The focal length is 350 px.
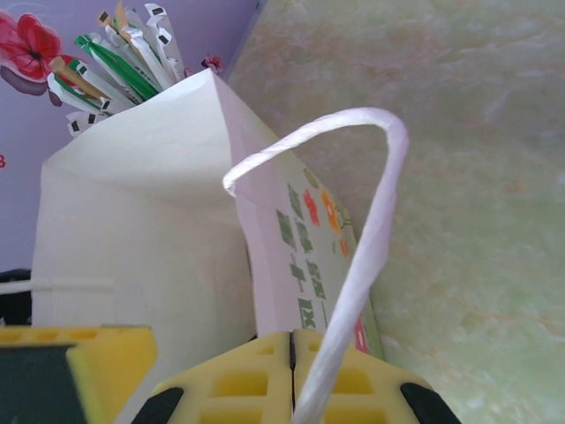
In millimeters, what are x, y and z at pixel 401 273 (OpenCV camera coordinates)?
(119, 62, 352)

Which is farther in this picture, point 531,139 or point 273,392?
point 531,139

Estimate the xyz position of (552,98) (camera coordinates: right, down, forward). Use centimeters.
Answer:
(25.8, -11.0, 32.8)

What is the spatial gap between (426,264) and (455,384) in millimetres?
109

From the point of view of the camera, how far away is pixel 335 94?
454 millimetres

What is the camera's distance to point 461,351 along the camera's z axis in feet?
1.010

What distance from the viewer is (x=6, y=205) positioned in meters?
0.451

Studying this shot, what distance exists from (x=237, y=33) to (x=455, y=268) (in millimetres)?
556

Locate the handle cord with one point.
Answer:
[375, 203]

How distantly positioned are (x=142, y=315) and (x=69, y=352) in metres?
0.117

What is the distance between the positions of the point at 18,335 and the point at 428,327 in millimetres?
316

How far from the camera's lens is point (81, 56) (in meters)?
0.459

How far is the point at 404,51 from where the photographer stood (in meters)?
0.421

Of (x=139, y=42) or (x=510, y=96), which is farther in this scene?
(x=510, y=96)

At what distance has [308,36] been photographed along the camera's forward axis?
507 millimetres

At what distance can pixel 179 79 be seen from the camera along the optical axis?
13.46 inches

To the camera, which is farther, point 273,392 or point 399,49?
point 399,49

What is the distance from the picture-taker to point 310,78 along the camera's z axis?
1.587 ft
